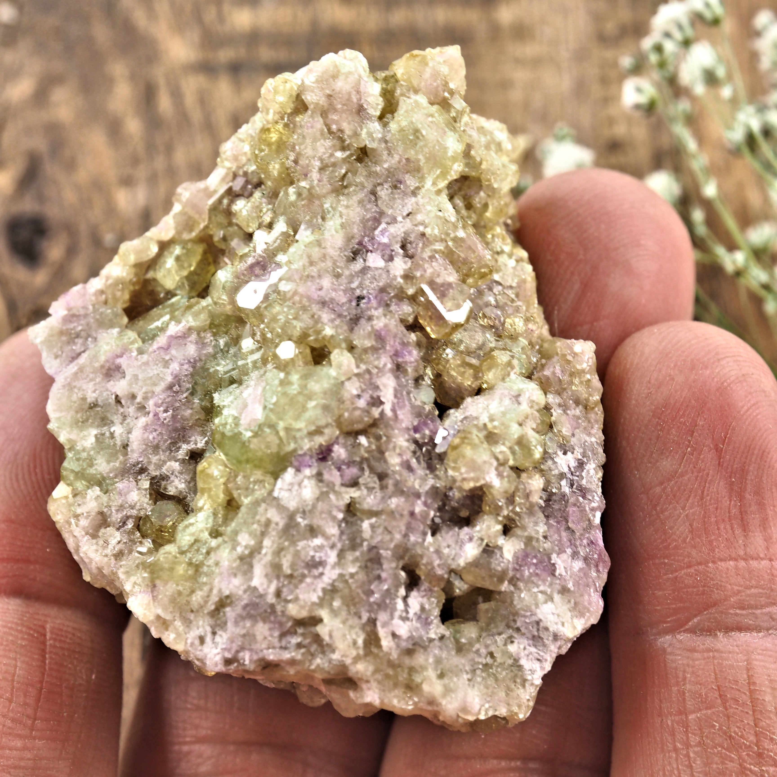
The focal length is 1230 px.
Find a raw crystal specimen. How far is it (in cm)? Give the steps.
Position in the image: (340, 410)
Endpoints: (284, 74), (386, 708)
Size in the image = √((386 − 284)² + (708 − 74)²) = 642 px
Physical size ≈ 5.4 cm
Distance from the camera = focal length × physical size ÷ size in the image = 1230 × 5.4 ÷ 642 = 10.3 cm
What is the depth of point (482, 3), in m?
0.17
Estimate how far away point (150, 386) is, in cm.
10.7
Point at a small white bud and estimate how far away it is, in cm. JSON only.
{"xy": [702, 68], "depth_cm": 14.1}
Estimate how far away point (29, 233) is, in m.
0.15
